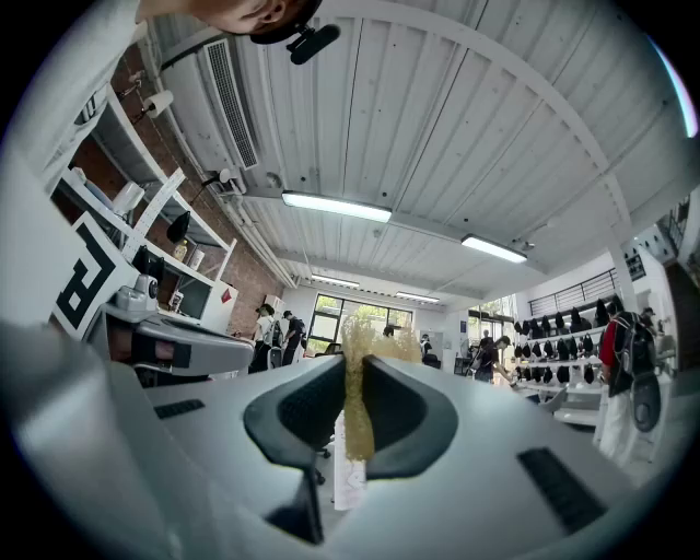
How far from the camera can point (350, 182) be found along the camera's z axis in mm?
1790

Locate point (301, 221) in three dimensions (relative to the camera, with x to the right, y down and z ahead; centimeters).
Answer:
(-96.4, -91.5, 265.0)

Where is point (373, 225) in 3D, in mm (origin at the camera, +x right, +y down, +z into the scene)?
(246, -762, 2479)

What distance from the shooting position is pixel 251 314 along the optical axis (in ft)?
11.123

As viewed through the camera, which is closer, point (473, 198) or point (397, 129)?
point (397, 129)

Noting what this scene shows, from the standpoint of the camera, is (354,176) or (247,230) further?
(247,230)

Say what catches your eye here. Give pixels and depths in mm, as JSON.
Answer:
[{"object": "sponge", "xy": [356, 383], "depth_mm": 102}]

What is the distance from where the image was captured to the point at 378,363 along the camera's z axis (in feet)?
0.300

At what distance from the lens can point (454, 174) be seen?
55.96 inches

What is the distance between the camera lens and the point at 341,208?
1.688m

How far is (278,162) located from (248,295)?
281.4 cm

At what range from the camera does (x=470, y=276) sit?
3.302 m

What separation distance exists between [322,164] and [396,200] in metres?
0.988

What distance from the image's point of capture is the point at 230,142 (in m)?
1.139

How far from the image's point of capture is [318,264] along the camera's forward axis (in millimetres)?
3773

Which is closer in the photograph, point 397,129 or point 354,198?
point 397,129

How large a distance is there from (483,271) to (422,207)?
2285mm

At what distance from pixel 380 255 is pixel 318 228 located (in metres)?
1.303
